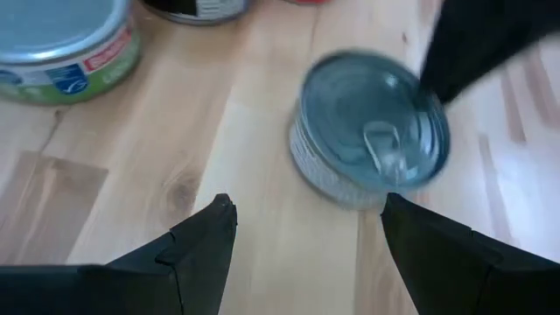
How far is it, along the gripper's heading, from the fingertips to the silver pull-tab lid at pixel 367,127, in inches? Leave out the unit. 1.8
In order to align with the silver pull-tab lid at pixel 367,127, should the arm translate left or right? right
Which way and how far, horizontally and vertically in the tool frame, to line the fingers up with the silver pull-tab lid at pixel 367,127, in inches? 1.3 right and 0.9 up
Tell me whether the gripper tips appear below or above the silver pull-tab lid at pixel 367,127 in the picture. below
